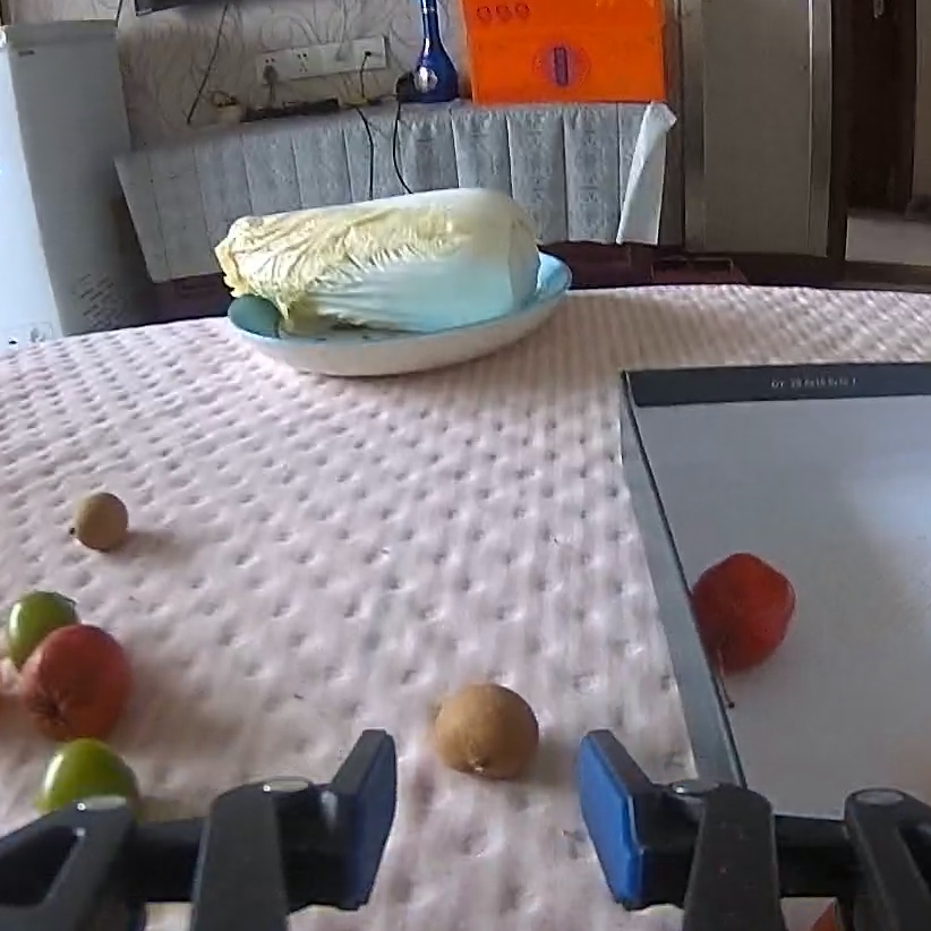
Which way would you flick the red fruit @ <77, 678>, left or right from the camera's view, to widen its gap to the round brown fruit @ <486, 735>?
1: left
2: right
1
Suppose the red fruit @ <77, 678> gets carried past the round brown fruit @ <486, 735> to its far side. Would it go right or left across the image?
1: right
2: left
1
